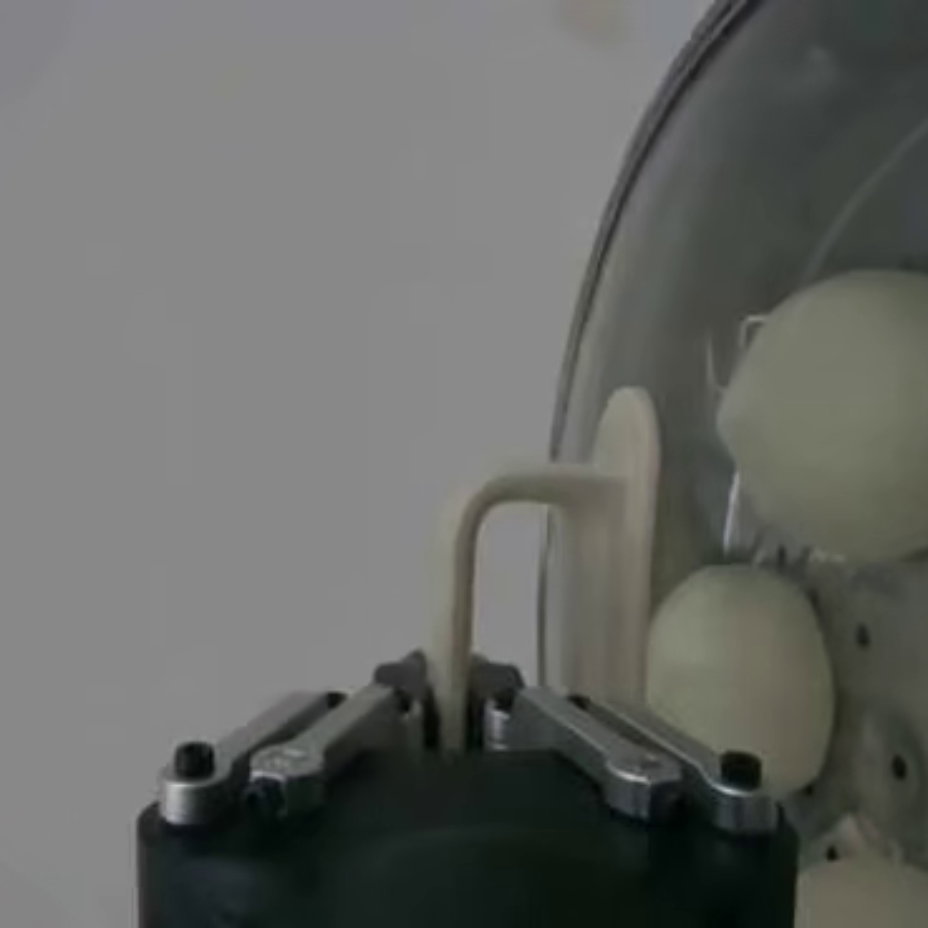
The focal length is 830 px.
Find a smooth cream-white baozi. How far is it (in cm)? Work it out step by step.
Pixel: (858, 417)
Opposite edges: (813, 546), (915, 274)
Size in the image = √((915 - 813)² + (546 - 274)²) = 290 px
Actual size ≈ 7.6 cm
Depth = focal length · actual size / size in the image = 830 · 7.6 / 290 = 21.8 cm
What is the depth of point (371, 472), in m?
0.52
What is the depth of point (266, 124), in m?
0.51
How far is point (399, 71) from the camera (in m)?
0.51
